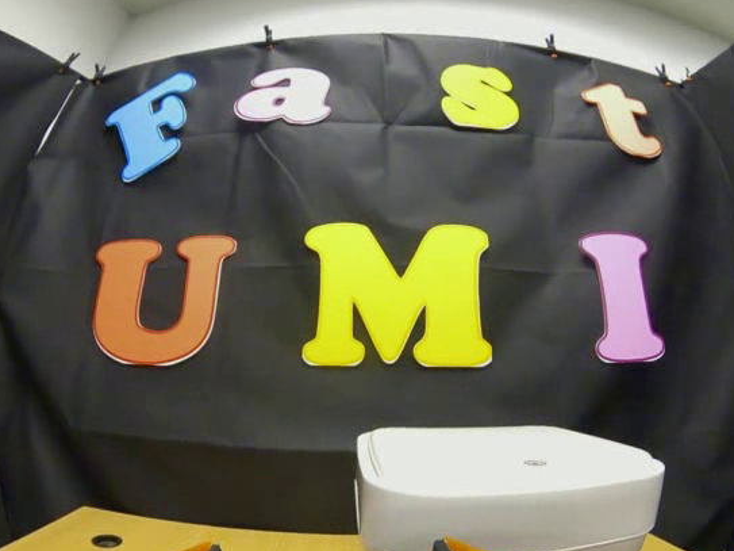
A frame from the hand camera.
Input: How far from the camera would you say the point at (31, 493) is (inches)?
Output: I'd say 22.8 inches.
Input: How far from the camera would you say the point at (648, 293) is (inches)?
Output: I'd say 30.0 inches.
Input: How far from the camera would you say the point at (631, 370) is (inches)?
Output: I'd say 28.0 inches.
Input: How far from the camera would you say the point at (211, 232) is (inches)?
Output: I'd say 32.0 inches.
Input: How far from the camera would you say the point at (588, 287) is (inches)?
Output: I'd say 30.0 inches.
Input: How far from the camera would you say the point at (629, 437) is (inches)?
Output: I'd say 27.0 inches.
